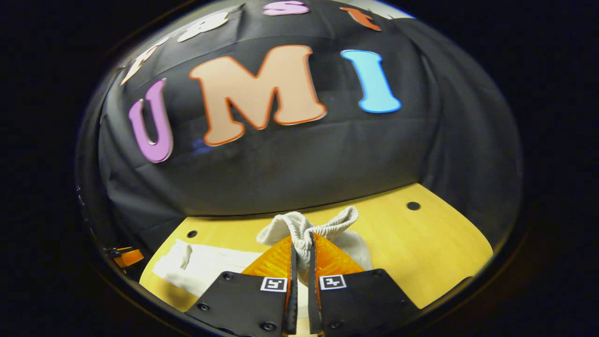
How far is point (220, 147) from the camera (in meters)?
0.432

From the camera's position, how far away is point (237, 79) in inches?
12.94

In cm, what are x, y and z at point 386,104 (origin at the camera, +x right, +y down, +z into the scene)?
(28.9, -25.6, 39.2)

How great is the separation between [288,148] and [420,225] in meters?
0.497

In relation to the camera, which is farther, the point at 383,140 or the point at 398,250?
the point at 383,140

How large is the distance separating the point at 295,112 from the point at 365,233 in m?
0.435

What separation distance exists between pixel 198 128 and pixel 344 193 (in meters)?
0.572

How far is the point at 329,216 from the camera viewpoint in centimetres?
46.4

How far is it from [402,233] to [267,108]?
0.553m

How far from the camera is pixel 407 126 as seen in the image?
42.2 centimetres

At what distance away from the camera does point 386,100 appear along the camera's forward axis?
1.262 ft

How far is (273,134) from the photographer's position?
1.407 feet

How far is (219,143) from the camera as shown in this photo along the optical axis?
0.425 m

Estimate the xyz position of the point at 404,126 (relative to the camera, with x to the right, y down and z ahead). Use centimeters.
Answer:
(37.6, -18.8, 42.4)

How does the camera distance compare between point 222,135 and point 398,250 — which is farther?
point 222,135

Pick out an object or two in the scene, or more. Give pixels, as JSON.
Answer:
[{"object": "table", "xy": [434, 244]}, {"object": "trousers", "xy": [205, 264]}, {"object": "bunched waist", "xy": [303, 238]}]

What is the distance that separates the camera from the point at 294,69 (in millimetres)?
328

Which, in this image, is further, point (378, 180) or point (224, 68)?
point (378, 180)
